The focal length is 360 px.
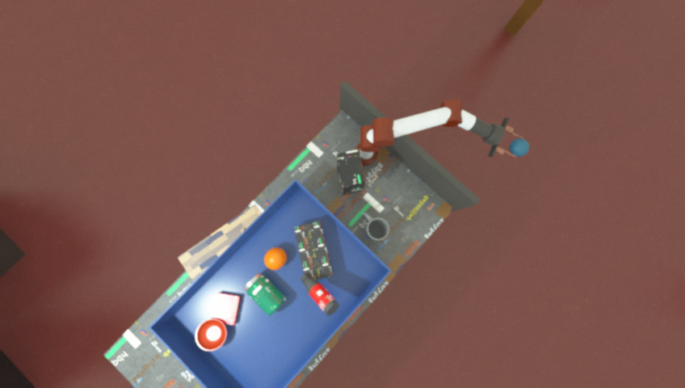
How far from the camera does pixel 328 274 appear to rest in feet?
3.646

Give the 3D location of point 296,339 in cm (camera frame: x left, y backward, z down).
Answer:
(14.5, -113.3, 46.2)

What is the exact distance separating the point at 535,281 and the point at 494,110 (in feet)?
3.115

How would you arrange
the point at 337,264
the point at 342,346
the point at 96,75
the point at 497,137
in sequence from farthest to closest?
the point at 96,75 → the point at 342,346 → the point at 337,264 → the point at 497,137

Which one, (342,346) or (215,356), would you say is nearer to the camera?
(215,356)

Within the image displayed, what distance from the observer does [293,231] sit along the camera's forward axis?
3.885 ft

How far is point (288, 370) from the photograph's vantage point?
3.670 feet

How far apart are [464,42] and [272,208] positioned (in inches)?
63.15

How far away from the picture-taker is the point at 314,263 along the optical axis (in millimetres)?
1116

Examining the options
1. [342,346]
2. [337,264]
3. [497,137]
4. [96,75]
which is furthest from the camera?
[96,75]

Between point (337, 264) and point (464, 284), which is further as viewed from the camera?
point (464, 284)

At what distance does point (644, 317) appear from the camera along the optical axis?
1839mm

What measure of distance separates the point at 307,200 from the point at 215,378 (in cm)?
60.9

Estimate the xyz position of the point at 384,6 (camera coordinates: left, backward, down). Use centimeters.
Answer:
(-24.3, -208.0, -109.8)

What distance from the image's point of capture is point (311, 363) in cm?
112.6

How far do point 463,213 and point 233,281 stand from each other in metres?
1.261

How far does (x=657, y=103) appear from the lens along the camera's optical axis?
201.8cm

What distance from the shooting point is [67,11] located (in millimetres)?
2040

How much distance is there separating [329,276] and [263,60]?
4.577 feet

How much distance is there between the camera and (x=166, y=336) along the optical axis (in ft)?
3.435

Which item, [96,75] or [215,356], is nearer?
[215,356]

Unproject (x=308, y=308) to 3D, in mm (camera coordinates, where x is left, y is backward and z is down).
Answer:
(108, -1148, 369)

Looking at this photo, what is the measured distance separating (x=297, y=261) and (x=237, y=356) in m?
0.345
